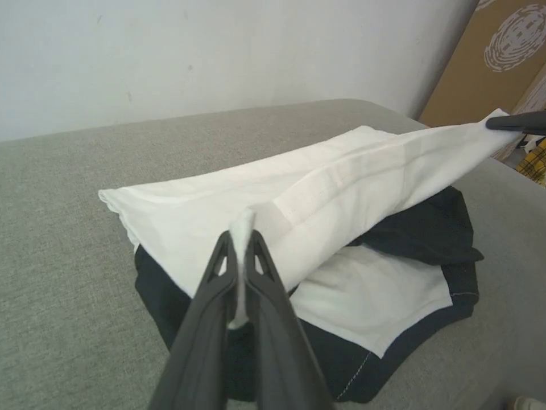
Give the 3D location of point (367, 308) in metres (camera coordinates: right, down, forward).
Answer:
(0.073, 0.080, 0.227)

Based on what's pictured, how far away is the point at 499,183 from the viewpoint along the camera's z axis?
0.444 meters

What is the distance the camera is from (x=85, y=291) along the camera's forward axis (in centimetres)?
18.8

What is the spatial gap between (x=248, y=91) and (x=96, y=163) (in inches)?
17.25

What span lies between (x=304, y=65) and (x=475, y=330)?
651 mm

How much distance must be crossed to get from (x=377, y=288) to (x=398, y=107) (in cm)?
101.3

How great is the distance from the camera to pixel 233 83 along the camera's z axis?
2.029 feet

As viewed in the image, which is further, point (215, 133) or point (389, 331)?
point (215, 133)

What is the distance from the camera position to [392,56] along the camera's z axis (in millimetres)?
872

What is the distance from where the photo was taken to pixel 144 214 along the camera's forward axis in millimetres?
227

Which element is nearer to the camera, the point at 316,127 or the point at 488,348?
the point at 488,348

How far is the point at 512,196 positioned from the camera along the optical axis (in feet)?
1.388

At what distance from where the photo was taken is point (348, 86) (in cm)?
85.0

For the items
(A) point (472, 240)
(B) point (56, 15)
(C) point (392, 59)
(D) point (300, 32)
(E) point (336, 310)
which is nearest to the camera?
(E) point (336, 310)

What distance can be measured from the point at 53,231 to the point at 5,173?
13.1cm

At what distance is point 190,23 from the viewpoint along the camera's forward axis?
49.0 centimetres

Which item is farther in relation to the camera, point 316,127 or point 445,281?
point 316,127

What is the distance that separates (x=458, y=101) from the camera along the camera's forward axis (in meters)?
0.989

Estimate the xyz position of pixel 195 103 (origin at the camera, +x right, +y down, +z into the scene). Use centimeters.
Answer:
(-16.9, -22.0, 59.3)

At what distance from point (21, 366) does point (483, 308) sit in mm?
357

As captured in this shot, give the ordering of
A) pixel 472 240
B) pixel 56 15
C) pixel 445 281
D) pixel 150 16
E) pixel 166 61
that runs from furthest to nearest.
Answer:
pixel 166 61, pixel 150 16, pixel 56 15, pixel 472 240, pixel 445 281

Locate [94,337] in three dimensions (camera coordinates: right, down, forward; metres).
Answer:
(-0.114, 0.084, 0.170)

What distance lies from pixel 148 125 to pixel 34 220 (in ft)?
0.715
